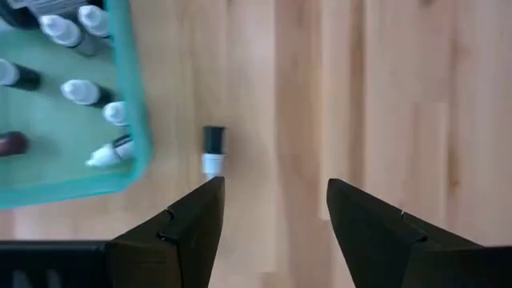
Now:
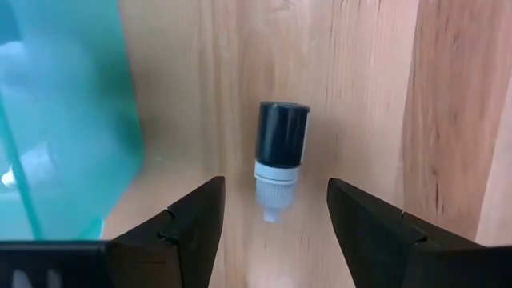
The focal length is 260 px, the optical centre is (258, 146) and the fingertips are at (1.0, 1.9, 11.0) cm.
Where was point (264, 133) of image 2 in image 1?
[206, 139]
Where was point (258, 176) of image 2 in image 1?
[203, 156]
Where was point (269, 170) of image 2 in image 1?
[209, 155]
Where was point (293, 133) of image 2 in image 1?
[217, 137]
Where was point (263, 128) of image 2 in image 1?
[206, 137]
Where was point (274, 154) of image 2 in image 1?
[209, 145]
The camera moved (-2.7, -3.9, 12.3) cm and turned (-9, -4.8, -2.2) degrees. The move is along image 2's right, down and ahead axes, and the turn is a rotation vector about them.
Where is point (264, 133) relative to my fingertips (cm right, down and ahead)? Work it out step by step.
Match in image 1: (206, 139)
Lens distortion: small
With the camera's turn undone = (206, 139) rotated by (9, 4.8, 2.2) degrees = (229, 96)
Disparity in y = 96 − 133 = -37 px
Pixels from centre = 96 − 146 = -50 px
Depth = (focal length × move down − pixels from centre × move ahead) ÷ disparity = (260 × (-3.9) − (-50) × 12.3) ÷ (-37) = (-1014 − (-615)) ÷ (-37) = -399 ÷ (-37) = 10.8 cm
Right of the camera = (x − centre x) × depth ÷ focal length = (264 − 258) × 10.8 ÷ 260 = 0.2 cm
Down from the camera = (y − centre y) × depth ÷ focal length = (133 − 146) × 10.8 ÷ 260 = -0.5 cm
From the fingertips = (right, down, depth) − fingertips = (0.2, -0.5, 10.8) − (1.0, 1.9, 11.0) = (-0.8, -2.4, -0.2) cm
Is that point where the fingertips would close? no
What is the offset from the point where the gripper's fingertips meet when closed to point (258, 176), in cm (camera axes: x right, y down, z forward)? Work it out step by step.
Match in image 1: (203, 156)
Lens distortion: small
With the camera's turn undone = (203, 156) rotated by (9, 4.8, 2.2) degrees = (226, 113)
Disparity in y = 113 − 176 = -63 px
Pixels from centre = 113 − 146 = -33 px
Depth = (focal length × move down − pixels from centre × move ahead) ÷ disparity = (260 × (-3.9) − (-33) × 12.3) ÷ (-63) = (-1014 − (-405.9)) ÷ (-63) = -608.1 ÷ (-63) = 9.7 cm
Right of the camera = (x − centre x) × depth ÷ focal length = (258 − 258) × 9.7 ÷ 260 = 0.0 cm
Down from the camera = (y − centre y) × depth ÷ focal length = (176 − 146) × 9.7 ÷ 260 = 1.1 cm
From the fingertips = (right, down, depth) − fingertips = (0.0, 1.1, 9.7) − (1.0, 1.9, 11.0) = (-1.0, -0.8, -1.3) cm
Is that point where the fingertips would close? maybe
